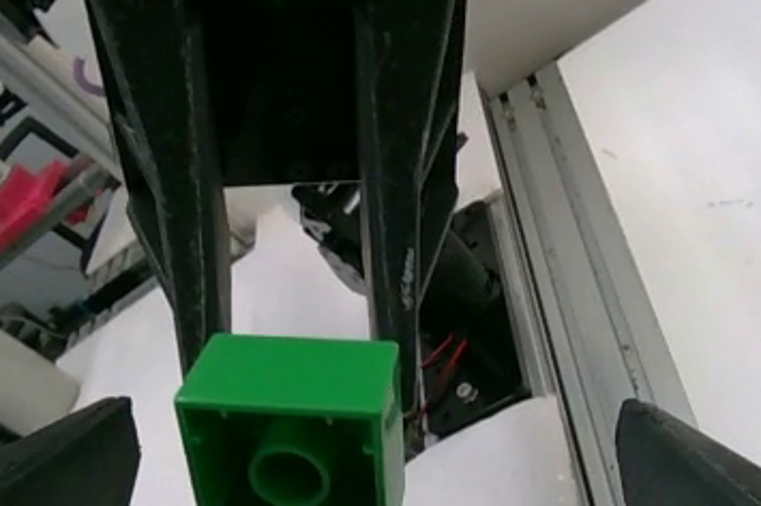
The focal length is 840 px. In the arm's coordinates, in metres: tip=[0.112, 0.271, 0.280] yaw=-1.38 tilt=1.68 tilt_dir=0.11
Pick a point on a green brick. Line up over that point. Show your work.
Green brick: pixel (290, 423)
Where the gripper would land: (373, 419)
Offset right in the picture: about 0.000 m
Offset up in the picture: about -0.015 m
Picture right, in the arm's axes = (cos(yaw), sin(yaw)) = (cos(-1.38), sin(-1.38)) = (0.190, -0.982)
Picture up, in the arm's axes = (-sin(yaw), cos(yaw)) = (0.982, 0.190)
Move = offset right * picture right + offset up * picture up = 0.000 * (0.190, -0.982) + (-0.015) * (0.982, 0.190) = (-0.015, -0.003) m
Goal = tip + move = (0.112, 0.271) + (-0.015, -0.003) = (0.097, 0.268) m
Distance to move = sqrt((-0.015)^2 + (-0.003)^2) = 0.015 m
Lined up before the move (within 0.02 m)? 0.015 < 0.02, so yes
